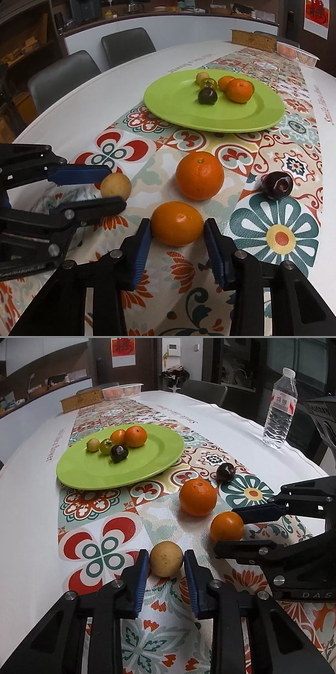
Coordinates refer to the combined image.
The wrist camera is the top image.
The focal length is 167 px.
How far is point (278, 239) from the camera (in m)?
0.114
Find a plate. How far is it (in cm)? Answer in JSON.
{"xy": [175, 110], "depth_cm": 21.3}
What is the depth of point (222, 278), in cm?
6.5
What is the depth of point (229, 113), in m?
0.211
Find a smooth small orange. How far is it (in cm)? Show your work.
Position in the image: (177, 223)
Opposite edges: (151, 224), (203, 224)
Apparent size = 203 - 151 = 52 px
Actual size ≈ 3.5 cm
Distance = focal length × actual size / apparent size = 167 × 3.5 / 52 = 11.2 cm
